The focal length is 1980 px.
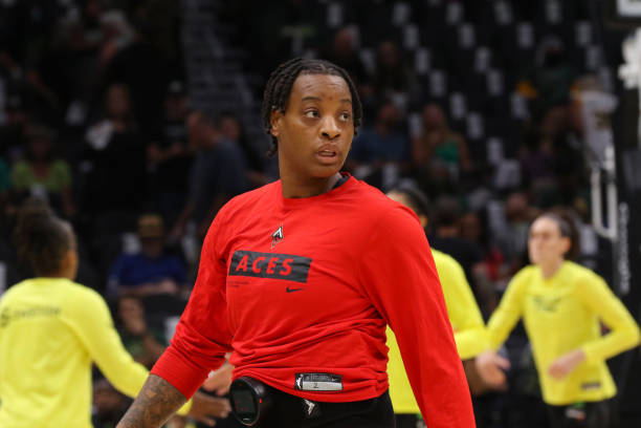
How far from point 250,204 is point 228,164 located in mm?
12222

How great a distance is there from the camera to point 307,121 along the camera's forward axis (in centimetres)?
503

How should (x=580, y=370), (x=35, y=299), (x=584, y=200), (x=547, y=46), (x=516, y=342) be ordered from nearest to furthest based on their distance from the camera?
(x=35, y=299) → (x=580, y=370) → (x=516, y=342) → (x=584, y=200) → (x=547, y=46)

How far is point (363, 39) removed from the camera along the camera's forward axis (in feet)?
89.1

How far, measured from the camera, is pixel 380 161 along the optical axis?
851 inches

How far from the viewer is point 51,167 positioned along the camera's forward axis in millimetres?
18922

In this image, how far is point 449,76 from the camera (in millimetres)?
27266

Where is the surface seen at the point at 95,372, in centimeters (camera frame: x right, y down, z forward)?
(-164, 116, 1450)

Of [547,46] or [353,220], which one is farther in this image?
[547,46]

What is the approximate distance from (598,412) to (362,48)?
14.9 m

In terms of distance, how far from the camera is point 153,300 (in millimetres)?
15305

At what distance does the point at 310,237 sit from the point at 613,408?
29.8ft

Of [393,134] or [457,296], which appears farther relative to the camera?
[393,134]

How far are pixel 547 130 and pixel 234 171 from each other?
643 cm

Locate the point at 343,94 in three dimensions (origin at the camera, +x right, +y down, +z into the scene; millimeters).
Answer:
(57, -304, 5062)

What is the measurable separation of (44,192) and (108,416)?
5175 millimetres

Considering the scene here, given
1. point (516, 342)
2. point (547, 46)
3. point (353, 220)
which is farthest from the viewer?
point (547, 46)

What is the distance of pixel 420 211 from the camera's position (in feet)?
31.0

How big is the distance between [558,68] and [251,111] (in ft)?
13.6

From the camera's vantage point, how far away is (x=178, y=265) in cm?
1700

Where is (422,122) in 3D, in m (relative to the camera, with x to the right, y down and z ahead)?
(1.21, -1.08, 23.41)

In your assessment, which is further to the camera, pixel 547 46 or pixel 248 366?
pixel 547 46

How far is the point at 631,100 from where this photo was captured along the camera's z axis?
47.9 ft
